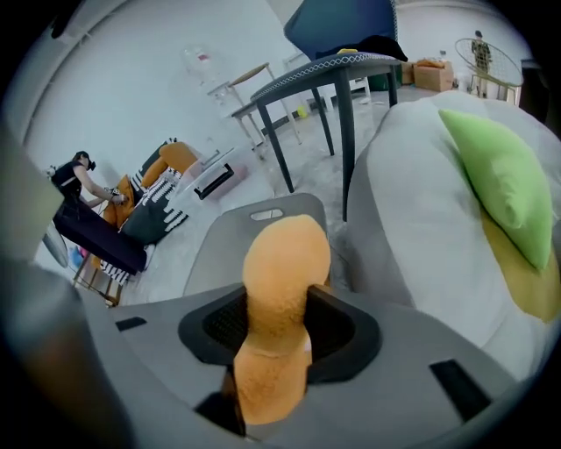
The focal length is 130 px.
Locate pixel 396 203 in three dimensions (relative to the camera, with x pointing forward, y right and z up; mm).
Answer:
(155, 169, 23)

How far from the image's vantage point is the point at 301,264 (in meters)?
0.080

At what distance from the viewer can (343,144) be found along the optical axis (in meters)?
0.245

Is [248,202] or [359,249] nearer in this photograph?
[359,249]

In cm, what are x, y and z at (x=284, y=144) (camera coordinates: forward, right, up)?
(103.7, 3.8, 64.4)

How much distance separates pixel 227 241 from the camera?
31.2 centimetres

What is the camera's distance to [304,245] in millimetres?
84

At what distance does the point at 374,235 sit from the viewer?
0.174 m

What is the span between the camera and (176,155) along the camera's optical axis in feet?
2.578

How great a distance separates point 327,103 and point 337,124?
23.73 inches

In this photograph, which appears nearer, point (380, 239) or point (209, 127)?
point (380, 239)

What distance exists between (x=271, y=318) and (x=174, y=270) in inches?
35.32

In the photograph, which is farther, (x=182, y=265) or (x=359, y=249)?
(x=182, y=265)

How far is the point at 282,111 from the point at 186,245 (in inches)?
70.40

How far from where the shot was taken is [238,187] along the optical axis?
54.6 cm

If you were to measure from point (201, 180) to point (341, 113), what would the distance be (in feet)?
1.576

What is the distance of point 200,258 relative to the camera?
254mm

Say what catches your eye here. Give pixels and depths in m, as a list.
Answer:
- pillow (279, 289): 0.074 m
